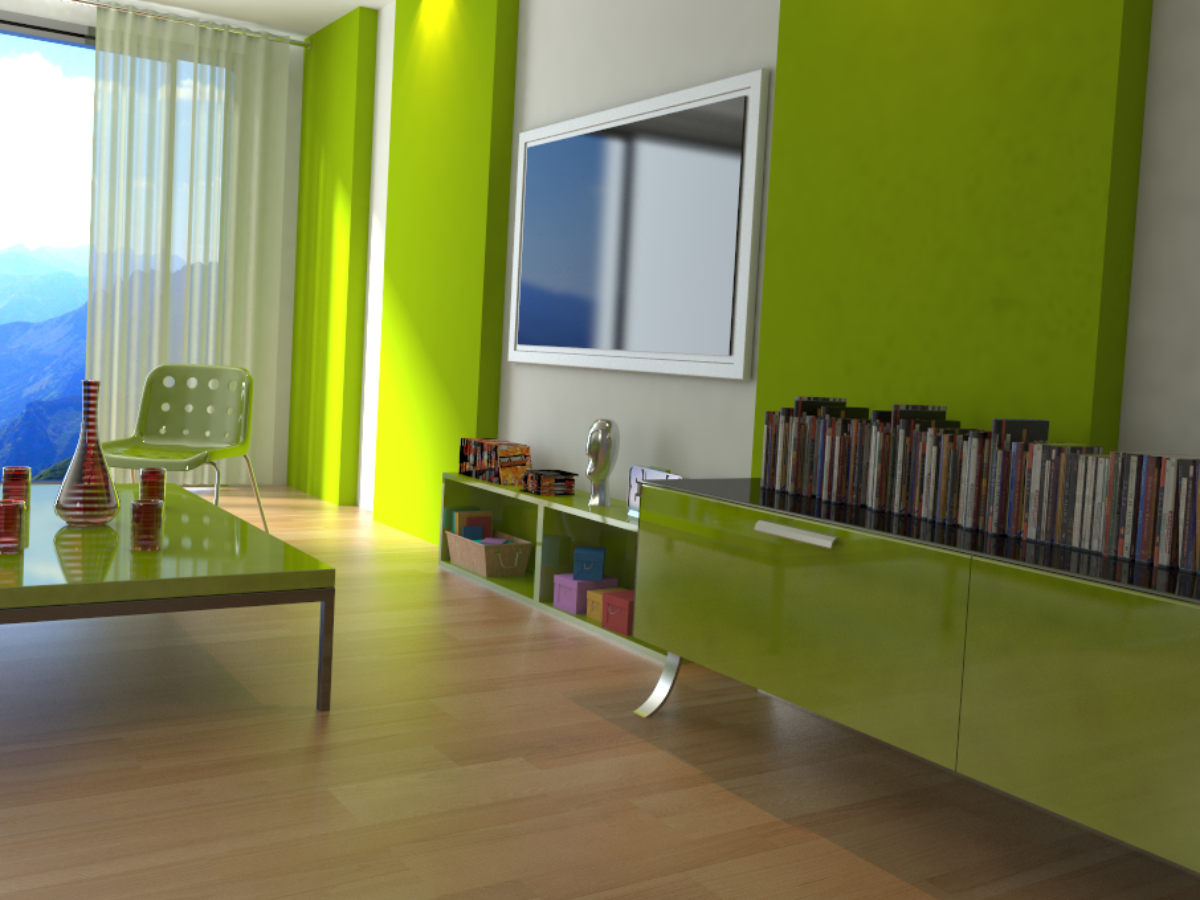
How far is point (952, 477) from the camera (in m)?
2.50
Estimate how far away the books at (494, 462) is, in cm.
461.1
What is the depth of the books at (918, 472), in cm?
260.7
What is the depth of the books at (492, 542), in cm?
459.0
